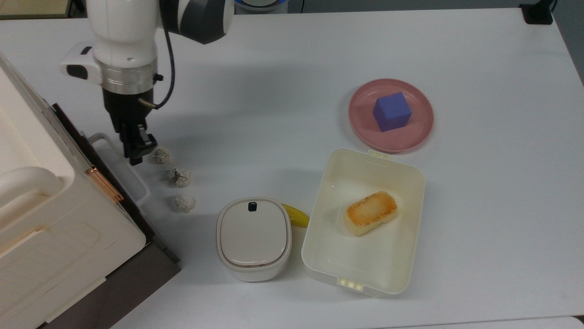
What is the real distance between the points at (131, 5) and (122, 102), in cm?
16.0
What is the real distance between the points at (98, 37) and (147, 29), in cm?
6.3
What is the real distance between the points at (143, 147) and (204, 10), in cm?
23.6
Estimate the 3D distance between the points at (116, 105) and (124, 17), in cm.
15.4
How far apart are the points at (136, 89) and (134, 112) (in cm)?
4.9
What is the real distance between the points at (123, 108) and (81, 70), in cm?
7.5
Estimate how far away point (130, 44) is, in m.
0.532
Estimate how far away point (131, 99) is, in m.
0.603
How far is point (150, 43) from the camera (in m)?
0.559
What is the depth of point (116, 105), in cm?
60.9
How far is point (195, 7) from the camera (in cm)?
56.4
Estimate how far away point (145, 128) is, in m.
0.656
